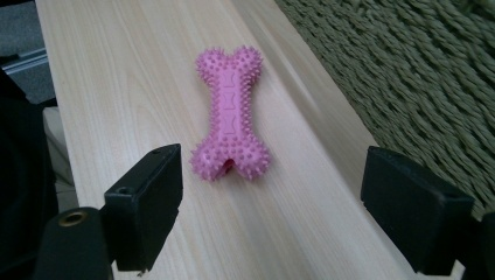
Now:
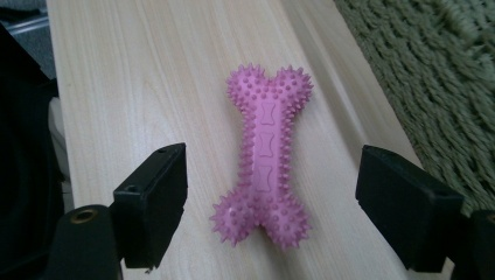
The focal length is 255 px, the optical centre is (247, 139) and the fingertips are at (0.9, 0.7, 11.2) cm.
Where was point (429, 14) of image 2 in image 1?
out of view
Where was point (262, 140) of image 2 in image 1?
[226, 97]
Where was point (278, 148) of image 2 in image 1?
[238, 102]
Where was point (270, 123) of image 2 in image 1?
[231, 85]
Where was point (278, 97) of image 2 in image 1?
[236, 67]
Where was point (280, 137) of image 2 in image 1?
[240, 94]
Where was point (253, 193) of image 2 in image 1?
[222, 135]
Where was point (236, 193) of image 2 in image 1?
[208, 138]
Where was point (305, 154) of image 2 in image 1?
[263, 113]
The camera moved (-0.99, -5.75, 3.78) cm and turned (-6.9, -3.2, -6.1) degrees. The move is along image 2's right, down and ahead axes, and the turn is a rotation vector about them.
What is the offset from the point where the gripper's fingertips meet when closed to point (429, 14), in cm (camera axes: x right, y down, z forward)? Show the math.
In image 1: out of view, so can't triangulate
Depth ≈ 13.4 cm
Right of the camera ≈ 9.7 cm
Down from the camera ≈ -6.7 cm
From the fingertips = (right, down, depth) − fingertips = (9.7, -6.7, 13.4) − (0.9, 0.7, 11.2) = (8.8, -7.4, 2.2) cm
Would the fingertips close on that exact spot? no
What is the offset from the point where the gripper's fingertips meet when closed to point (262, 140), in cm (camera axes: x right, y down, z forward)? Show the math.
In image 1: (226, 97)
Lens distortion: small
Without the rotation = (226, 97) rotated by (6.9, 3.2, 6.1) degrees = (246, 64)
Parallax in y = 64 − 140 = -76 px
Pixels from centre = 64 − 139 = -75 px
Depth = (focal length × move down − pixels from centre × move ahead) / parallax = (255 × (-5.75) − (-75) × 3.78) / (-76) = (-1466.25 − (-283.5)) / (-76) = -1182.75 / (-76) = 15.6 cm
Right of the camera = (x − centre x) × depth / focal length = (262 − 247) × 15.6 / 255 = 0.9 cm
Down from the camera = (y − centre y) × depth / focal length = (140 − 139) × 15.6 / 255 = 0.1 cm
From the fingertips = (right, down, depth) − fingertips = (0.9, 0.1, 15.6) − (0.9, 0.7, 11.2) = (0.0, -0.6, 4.4) cm
Would the fingertips close on that exact spot? no
